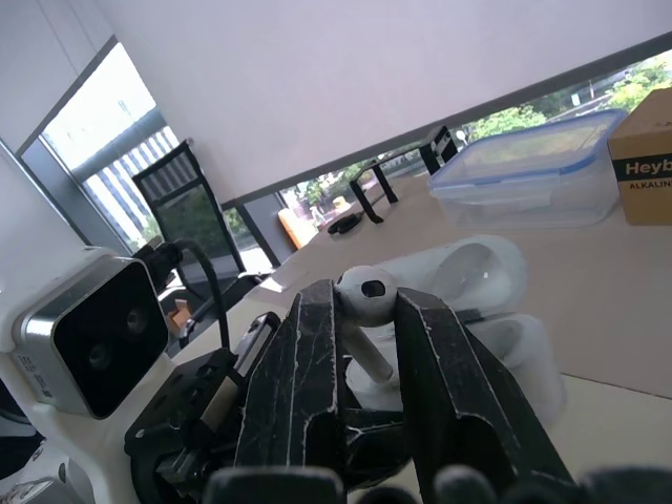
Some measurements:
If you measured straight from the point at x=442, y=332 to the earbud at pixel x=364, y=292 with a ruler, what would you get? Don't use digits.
Twenty-six millimetres.
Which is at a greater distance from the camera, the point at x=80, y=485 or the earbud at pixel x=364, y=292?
The point at x=80, y=485.
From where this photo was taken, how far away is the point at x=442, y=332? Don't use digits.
Seventy-three millimetres.
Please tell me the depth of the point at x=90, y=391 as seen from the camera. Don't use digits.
One hundred twenty-one millimetres.
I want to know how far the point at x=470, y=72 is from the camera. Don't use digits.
Seven hundred ninety-seven millimetres.
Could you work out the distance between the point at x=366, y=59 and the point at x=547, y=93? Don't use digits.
Three hundred seventy-nine millimetres.
